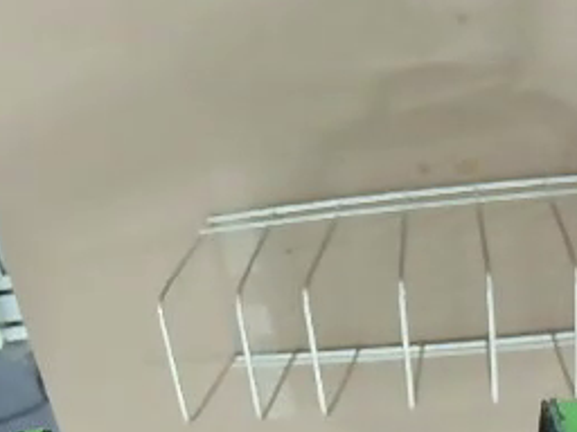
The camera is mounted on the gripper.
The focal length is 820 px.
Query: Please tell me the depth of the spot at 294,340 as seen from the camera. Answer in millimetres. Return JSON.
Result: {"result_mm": 477}
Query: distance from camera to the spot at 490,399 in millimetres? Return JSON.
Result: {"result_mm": 460}
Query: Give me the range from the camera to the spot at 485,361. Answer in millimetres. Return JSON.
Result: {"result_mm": 454}
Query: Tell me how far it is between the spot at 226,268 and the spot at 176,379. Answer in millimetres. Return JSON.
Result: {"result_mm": 80}
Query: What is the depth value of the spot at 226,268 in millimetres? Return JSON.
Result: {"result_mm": 472}
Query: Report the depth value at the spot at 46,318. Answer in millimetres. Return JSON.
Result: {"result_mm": 512}
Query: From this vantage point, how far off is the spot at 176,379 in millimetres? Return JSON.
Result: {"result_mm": 493}
